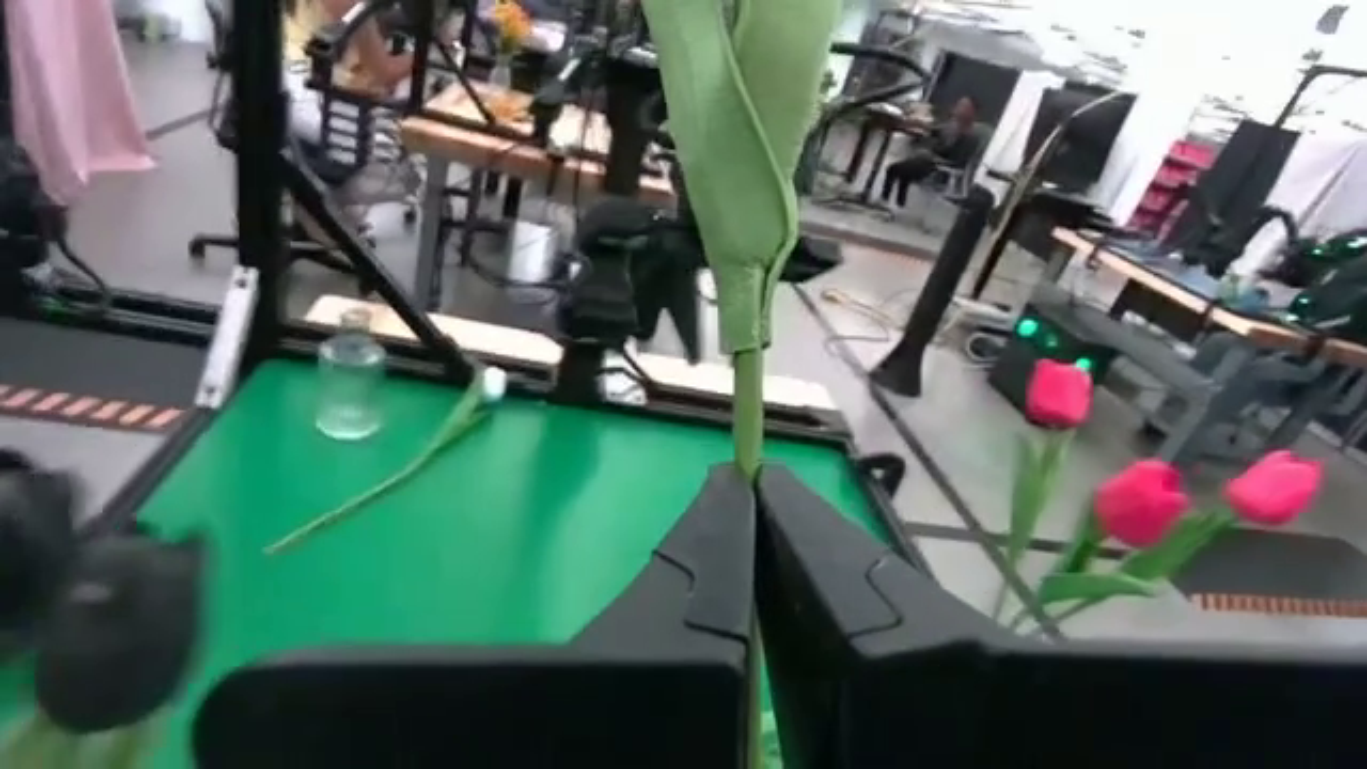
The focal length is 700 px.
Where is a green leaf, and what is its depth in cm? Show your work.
Location: (1064, 586)
Edge pixels: (1040, 589), (1151, 584)
Span in the image = √((1151 − 1040)² + (589 − 584)²) = 111 px
Actual span ≈ 6.9 cm
Depth = focal length × actual span ÷ span in the image = 700 × 6.9 ÷ 111 = 43.5 cm
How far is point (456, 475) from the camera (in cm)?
69.0
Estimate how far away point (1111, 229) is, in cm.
366.0
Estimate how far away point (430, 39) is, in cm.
198.8
